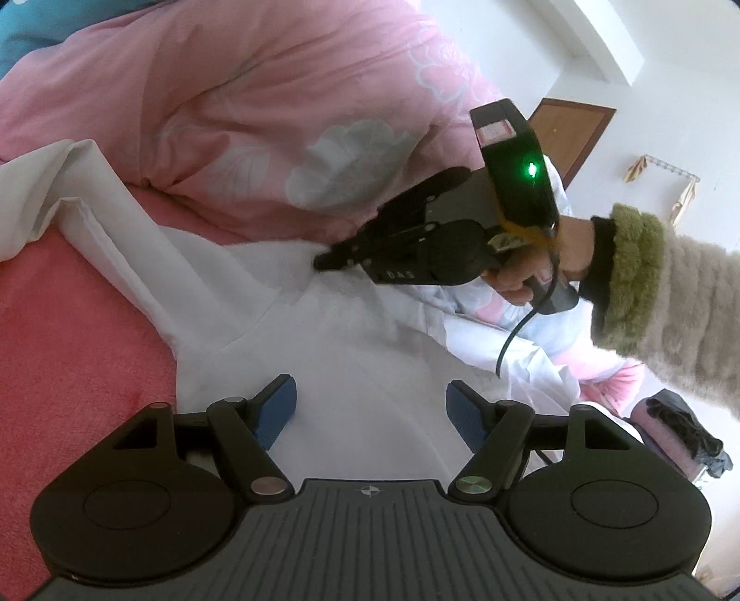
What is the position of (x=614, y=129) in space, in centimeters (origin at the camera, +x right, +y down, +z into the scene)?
(171.1, -124.9, 173.8)

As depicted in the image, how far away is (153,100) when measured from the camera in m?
0.170

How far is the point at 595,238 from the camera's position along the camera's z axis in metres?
0.251

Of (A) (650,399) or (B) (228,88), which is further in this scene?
(A) (650,399)

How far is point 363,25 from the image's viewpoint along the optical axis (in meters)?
0.198

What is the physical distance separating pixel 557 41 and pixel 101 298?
3614mm

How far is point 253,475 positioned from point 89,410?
68 millimetres

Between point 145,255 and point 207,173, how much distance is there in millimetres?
134

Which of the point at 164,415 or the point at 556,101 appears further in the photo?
the point at 556,101

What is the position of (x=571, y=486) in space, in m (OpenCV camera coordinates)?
(0.041, 0.037, 0.055)

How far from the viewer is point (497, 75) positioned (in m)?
2.237

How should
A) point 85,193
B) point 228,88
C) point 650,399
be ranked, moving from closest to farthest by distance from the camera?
1. point 85,193
2. point 228,88
3. point 650,399

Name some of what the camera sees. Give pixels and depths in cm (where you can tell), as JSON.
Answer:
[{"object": "white garment", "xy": [347, 352]}, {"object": "coral-pink blanket", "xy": [70, 347]}, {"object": "puffy pink floral quilt", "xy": [255, 116], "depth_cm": 22.5}, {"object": "wooden door", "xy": [574, 134], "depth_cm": 202.5}, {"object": "furry sleeve", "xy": [671, 296]}]

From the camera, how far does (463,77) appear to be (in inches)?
10.53

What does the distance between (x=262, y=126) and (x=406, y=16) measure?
15.9cm

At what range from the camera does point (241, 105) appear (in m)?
0.217

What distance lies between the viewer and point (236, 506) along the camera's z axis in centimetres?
5.4

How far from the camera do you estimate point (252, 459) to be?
7.2cm
